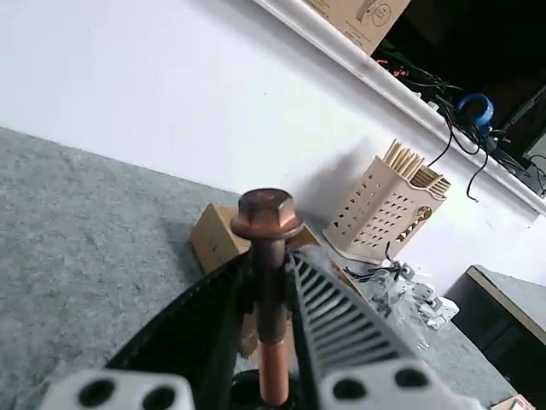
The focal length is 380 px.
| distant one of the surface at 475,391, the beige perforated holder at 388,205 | the beige perforated holder at 388,205 |
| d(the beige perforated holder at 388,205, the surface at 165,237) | 0.35 meters |
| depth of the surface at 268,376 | 0.14 meters |
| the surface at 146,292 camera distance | 0.31 meters |
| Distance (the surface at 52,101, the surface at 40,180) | 0.10 meters |
